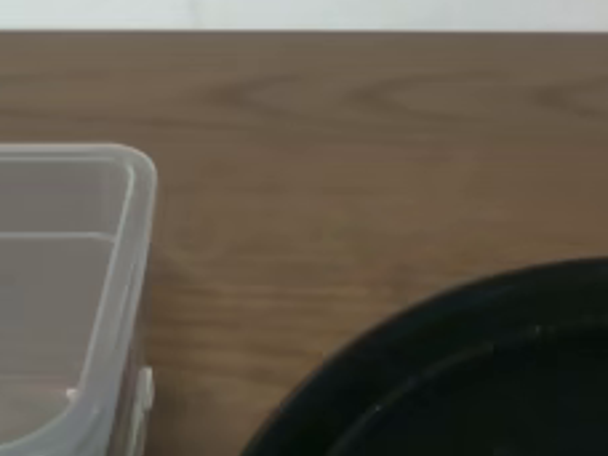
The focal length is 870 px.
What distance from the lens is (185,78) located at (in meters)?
0.545

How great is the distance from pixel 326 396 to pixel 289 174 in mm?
179

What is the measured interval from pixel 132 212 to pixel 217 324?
0.115 metres

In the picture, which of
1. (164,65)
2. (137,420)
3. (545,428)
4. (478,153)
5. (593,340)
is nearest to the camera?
(137,420)

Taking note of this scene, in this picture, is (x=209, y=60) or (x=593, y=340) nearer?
(x=593, y=340)

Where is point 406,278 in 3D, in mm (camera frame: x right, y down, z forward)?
(45, 22, 384)

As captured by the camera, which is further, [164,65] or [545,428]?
[164,65]

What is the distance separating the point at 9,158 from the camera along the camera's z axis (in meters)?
0.276

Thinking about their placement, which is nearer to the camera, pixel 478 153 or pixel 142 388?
pixel 142 388

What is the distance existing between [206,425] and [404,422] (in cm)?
7.0

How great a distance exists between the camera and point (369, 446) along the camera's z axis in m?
0.301

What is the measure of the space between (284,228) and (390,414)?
132mm

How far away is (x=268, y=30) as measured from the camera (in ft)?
1.984

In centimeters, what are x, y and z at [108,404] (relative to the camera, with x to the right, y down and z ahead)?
(-4.5, 4.1, 20.6)

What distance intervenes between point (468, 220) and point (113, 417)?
249 millimetres

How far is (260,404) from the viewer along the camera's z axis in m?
0.325

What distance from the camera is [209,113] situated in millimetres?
509

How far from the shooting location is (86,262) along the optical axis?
0.290 m

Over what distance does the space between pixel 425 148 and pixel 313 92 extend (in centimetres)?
9.0

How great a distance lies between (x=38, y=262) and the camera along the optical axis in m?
0.291

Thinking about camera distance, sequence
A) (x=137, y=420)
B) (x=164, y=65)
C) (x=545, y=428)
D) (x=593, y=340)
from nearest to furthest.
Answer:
(x=137, y=420) < (x=545, y=428) < (x=593, y=340) < (x=164, y=65)

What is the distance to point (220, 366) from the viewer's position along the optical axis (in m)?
0.341

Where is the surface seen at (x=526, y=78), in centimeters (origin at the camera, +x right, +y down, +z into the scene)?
(14.3, -9.6, 54.6)
